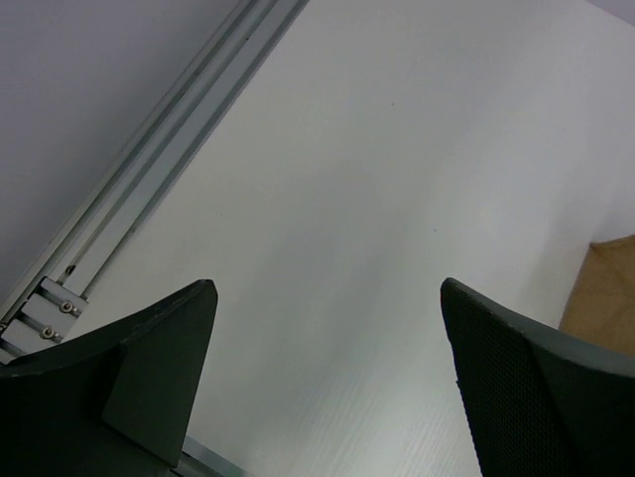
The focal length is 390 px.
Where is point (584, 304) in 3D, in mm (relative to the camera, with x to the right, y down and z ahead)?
(271, 67, 396)

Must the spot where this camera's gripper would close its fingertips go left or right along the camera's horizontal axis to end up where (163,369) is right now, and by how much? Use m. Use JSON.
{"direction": "left", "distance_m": 0.044}

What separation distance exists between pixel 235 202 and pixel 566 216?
0.376m

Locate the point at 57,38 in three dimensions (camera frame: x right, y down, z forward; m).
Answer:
(-0.225, -0.170, 0.324)

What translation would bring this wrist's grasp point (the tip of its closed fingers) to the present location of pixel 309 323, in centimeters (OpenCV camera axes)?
(-1.5, 6.6, 24.3)

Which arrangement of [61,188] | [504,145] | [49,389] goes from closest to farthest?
[49,389] < [61,188] < [504,145]

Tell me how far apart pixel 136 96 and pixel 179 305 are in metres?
0.411

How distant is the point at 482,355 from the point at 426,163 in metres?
0.366

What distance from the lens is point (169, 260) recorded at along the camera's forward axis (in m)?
0.397

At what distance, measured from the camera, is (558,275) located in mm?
426

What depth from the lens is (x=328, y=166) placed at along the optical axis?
43.6cm

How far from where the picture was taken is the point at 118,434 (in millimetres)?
83

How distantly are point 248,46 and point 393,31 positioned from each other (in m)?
0.184

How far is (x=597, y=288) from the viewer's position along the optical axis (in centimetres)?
39.1

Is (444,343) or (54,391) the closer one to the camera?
(54,391)

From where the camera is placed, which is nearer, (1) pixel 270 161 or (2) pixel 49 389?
(2) pixel 49 389

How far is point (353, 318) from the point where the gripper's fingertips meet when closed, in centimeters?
25.8

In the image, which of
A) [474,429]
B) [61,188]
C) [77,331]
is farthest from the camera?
[61,188]

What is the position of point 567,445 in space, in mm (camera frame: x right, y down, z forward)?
(45, 38, 70)

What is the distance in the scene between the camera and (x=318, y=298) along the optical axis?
399mm

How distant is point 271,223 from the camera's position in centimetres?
41.4

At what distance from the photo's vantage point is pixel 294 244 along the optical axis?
41.1cm

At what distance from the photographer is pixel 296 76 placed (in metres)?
0.462

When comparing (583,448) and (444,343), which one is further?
(444,343)

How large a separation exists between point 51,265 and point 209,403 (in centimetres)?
21.8

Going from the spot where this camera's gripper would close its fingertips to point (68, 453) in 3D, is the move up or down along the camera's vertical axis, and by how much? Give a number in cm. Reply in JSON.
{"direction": "down", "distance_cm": 2.0}

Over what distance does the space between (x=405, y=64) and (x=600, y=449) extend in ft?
1.604
